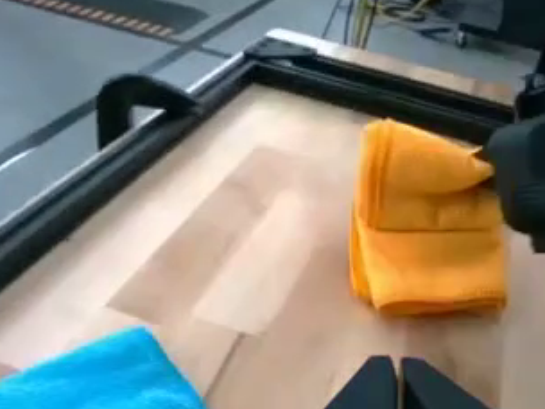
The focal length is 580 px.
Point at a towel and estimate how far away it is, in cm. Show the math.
Pixel: (429, 250)
Edges: (427, 133), (427, 313)
Span in the image = 313 − 133 = 180 px
True span ≈ 10.7 cm
Distance from the camera = focal length × true span / span in the image = 580 × 10.7 / 180 = 34.5 cm
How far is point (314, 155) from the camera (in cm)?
49.9
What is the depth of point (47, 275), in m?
0.336
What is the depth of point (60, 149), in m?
1.984
